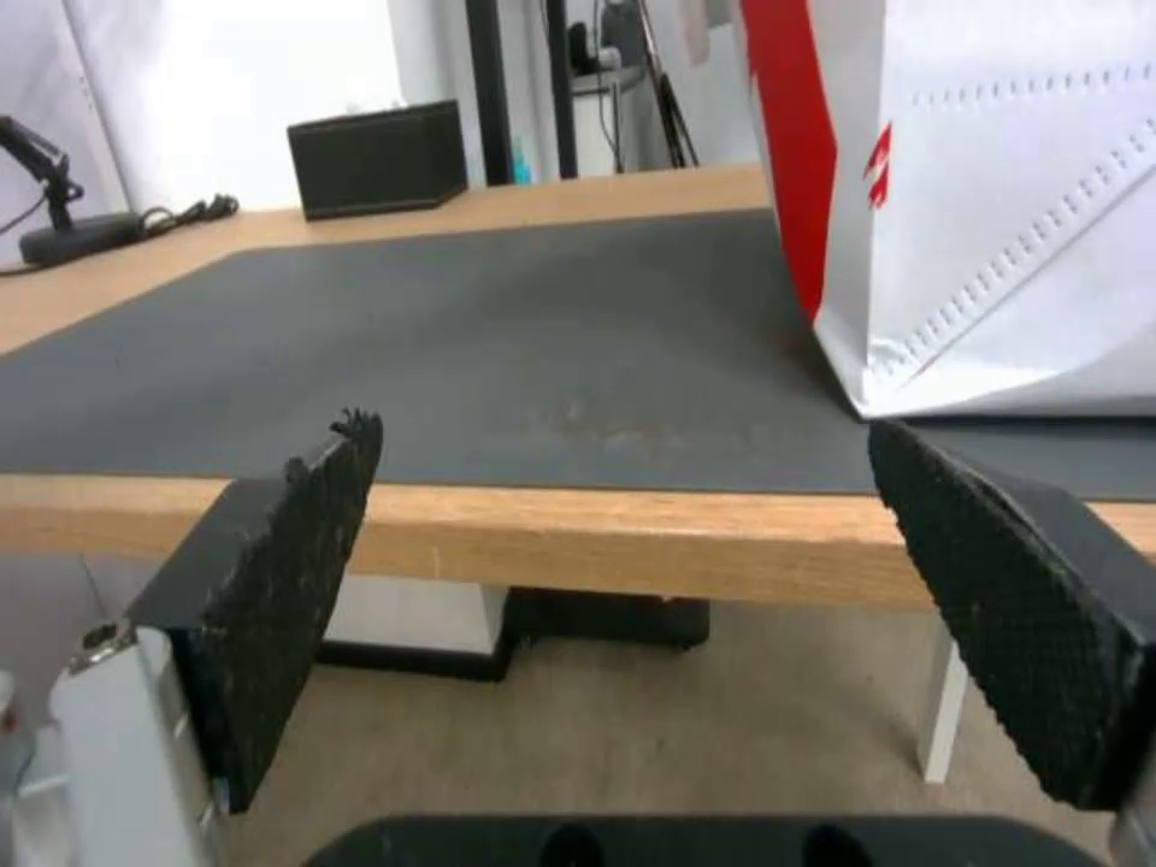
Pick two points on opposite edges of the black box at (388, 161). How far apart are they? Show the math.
Physical size ≈ 22.7 cm
Opposite edges: (296, 175), (463, 150)
Size in the image = √((463 − 296)² + (175 − 150)²) = 169 px
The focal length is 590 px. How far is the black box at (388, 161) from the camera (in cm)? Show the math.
Depth = focal length × physical size / size in the image = 590 × 22.7 / 169 = 79.2 cm
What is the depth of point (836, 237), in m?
0.248
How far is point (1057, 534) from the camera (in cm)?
8.1
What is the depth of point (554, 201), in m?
0.711
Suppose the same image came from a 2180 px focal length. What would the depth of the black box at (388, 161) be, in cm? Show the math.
Depth = focal length × physical size / size in the image = 2180 × 22.7 / 169 = 292.8 cm
